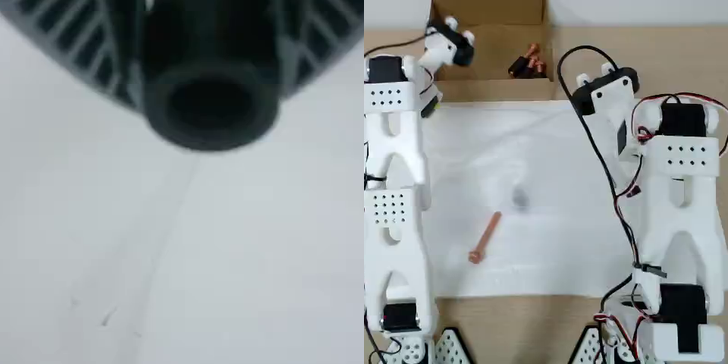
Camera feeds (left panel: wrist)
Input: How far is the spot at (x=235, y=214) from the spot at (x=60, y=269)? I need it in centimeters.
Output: They're about 11.6 centimeters apart.
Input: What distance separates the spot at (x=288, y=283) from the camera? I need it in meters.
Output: Somewhere near 0.272 meters.
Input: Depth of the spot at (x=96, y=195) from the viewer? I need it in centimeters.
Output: The camera is 24.6 centimeters from the spot at (x=96, y=195).
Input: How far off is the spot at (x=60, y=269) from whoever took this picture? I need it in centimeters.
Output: 26.4 centimeters.
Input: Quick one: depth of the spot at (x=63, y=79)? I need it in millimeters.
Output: The depth is 221 millimeters.
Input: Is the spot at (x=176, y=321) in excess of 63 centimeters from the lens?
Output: no
